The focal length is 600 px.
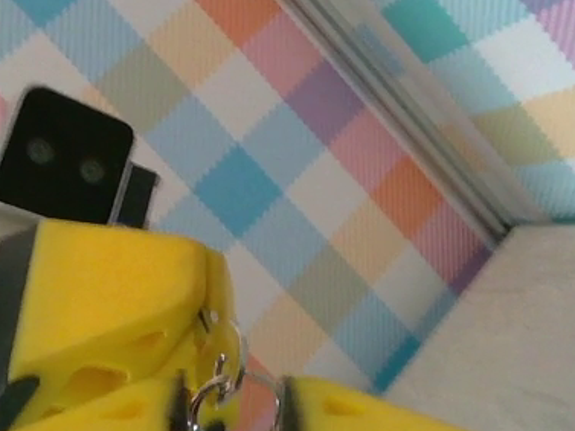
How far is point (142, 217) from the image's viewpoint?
0.685 feet

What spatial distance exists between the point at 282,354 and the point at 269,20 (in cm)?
43.4

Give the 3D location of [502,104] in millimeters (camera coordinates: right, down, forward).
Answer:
(250, -131, 722)

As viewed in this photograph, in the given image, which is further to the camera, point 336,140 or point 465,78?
point 336,140

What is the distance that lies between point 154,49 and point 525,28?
41.6cm

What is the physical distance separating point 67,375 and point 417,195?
2.586 feet

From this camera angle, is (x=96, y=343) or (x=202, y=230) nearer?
(x=96, y=343)

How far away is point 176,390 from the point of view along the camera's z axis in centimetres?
9.4

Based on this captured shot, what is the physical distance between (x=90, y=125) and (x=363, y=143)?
664 millimetres

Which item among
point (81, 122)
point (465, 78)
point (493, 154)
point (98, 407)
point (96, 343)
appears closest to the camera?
point (98, 407)

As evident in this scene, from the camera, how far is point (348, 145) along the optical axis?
0.822 meters

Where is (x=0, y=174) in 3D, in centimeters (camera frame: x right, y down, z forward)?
(-8.7, -1.2, 17.4)

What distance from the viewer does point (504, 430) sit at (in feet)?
1.923

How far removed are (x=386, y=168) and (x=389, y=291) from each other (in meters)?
0.168

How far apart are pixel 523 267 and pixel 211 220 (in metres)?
0.383

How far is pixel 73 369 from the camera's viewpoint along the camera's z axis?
0.348 ft

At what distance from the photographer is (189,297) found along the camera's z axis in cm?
10.8

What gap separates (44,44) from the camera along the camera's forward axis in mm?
673

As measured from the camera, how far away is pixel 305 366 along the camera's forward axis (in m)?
0.782

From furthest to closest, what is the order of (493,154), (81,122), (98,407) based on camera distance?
1. (493,154)
2. (81,122)
3. (98,407)

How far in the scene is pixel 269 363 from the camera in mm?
762

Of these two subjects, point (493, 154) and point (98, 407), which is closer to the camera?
point (98, 407)

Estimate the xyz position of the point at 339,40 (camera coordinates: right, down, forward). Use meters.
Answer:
(0.068, -0.234, 0.798)
